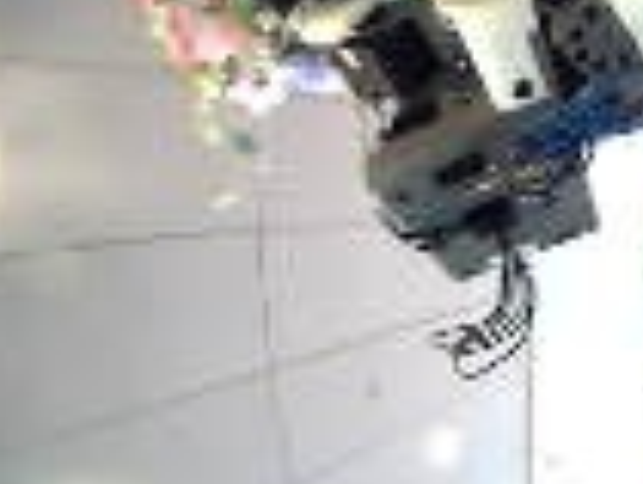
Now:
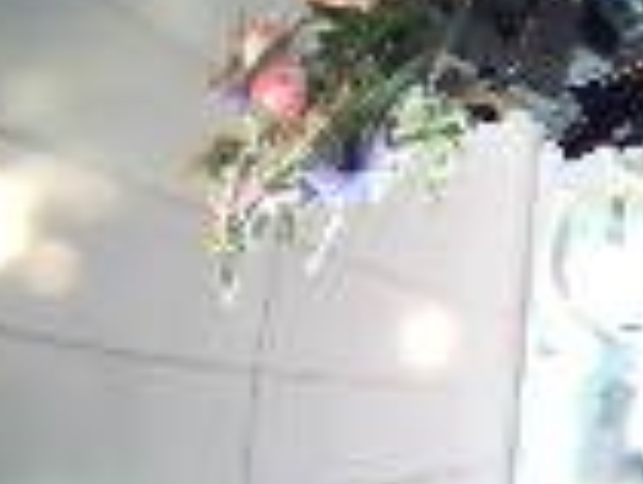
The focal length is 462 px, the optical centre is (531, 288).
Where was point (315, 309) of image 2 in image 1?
[314, 154]
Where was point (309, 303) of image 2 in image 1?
[304, 148]
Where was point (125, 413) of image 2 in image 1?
[137, 298]
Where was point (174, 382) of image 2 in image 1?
[181, 256]
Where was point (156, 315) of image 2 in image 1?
[148, 191]
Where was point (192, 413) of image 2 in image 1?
[205, 283]
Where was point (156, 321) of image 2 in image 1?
[149, 197]
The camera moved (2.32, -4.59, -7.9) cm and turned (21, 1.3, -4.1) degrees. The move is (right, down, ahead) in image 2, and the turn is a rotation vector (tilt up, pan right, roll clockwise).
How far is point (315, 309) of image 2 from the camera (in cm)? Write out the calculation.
Match in image 1: (314, 154)
Lens distortion: too large to triangulate
Depth ≈ 206.3 cm
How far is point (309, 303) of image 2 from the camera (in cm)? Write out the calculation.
Match in image 1: (304, 148)
Lens distortion: too large to triangulate
Depth ≈ 202.8 cm
